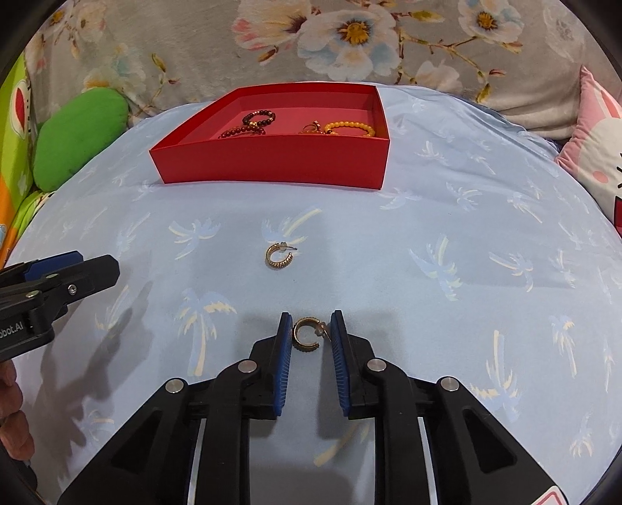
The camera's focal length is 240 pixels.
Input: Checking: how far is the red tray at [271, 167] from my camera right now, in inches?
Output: 7.8
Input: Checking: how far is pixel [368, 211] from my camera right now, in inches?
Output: 7.0
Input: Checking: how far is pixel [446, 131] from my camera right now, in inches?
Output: 11.8
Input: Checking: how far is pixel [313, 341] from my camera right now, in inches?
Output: 4.7
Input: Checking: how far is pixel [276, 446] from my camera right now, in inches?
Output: 3.4
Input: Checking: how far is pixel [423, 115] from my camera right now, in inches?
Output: 12.4
